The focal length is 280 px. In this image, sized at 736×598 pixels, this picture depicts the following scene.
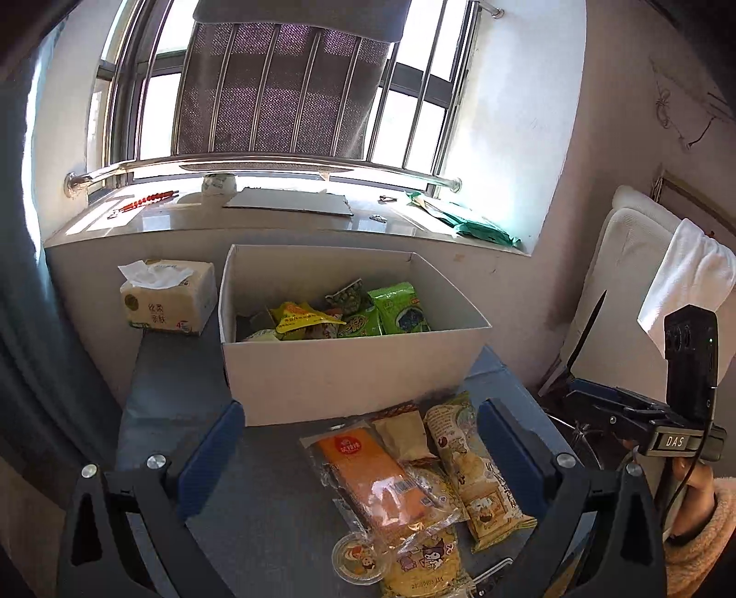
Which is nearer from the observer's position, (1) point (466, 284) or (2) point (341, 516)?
(2) point (341, 516)

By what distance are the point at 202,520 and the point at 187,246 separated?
1.321 ft

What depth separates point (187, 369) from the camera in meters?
0.307

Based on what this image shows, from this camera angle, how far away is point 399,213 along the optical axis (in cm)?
69.3

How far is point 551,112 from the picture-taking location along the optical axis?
501 millimetres

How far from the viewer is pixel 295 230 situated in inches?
17.82

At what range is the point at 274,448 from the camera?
258 millimetres

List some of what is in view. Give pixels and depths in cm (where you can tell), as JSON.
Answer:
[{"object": "windowsill", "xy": [276, 216], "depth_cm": 48.9}, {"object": "white cardboard box", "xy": [350, 368], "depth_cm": 25.9}, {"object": "tissue pack", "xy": [168, 301], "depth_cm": 31.6}, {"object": "small beige packet", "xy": [405, 435], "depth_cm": 28.4}, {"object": "yellow noodle packet", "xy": [423, 561]}]

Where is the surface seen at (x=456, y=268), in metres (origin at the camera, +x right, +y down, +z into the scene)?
(0.215, -0.116, 0.620)

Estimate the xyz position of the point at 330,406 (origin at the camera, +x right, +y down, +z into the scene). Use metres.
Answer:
(-0.034, 0.093, 0.290)

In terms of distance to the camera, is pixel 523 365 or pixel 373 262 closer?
pixel 373 262

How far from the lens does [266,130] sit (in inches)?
26.48

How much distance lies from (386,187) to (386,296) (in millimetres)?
830

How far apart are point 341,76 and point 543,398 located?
5.621 feet

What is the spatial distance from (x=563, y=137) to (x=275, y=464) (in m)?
0.927

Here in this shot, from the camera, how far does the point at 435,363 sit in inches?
12.01

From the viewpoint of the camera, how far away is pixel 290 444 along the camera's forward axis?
266 mm

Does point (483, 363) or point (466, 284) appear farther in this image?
point (466, 284)
